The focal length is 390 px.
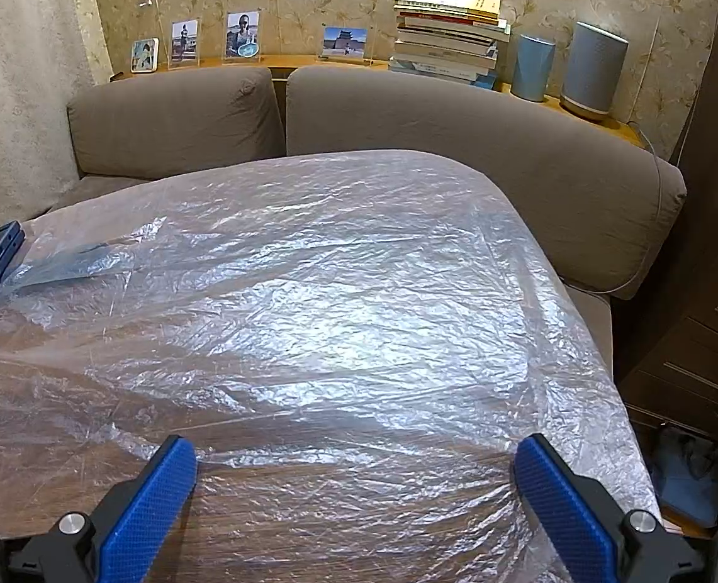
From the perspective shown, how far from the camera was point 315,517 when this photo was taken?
0.309 ft

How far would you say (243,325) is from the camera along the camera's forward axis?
0.456ft

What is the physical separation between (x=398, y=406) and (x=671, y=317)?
0.930 metres

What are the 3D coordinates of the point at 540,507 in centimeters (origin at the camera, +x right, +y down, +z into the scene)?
(4.9, 5.7, 8.3)

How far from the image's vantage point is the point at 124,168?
1.135 m

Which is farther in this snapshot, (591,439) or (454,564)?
(591,439)

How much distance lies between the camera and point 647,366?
0.794 m

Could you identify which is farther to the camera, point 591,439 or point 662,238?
point 662,238

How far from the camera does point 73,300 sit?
148 mm

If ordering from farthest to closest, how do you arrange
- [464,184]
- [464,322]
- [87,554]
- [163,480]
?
[464,184], [464,322], [163,480], [87,554]

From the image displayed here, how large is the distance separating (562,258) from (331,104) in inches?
25.25

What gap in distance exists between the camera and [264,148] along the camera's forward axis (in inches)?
39.16

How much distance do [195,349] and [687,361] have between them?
109.0 centimetres

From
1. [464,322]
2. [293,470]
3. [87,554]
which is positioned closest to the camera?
[87,554]

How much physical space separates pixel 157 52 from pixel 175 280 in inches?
55.69

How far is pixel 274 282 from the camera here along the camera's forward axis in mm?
153

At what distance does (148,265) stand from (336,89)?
0.772 metres

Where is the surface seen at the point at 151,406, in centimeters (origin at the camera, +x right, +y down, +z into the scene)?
(-7.2, 3.8, 11.6)

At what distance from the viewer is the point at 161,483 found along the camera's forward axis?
8.1 cm

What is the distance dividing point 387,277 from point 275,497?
9.3 centimetres

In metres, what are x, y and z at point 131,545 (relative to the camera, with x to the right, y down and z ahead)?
(-0.052, 0.055, 0.061)

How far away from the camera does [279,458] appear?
0.348 ft

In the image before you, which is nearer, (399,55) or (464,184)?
(464,184)
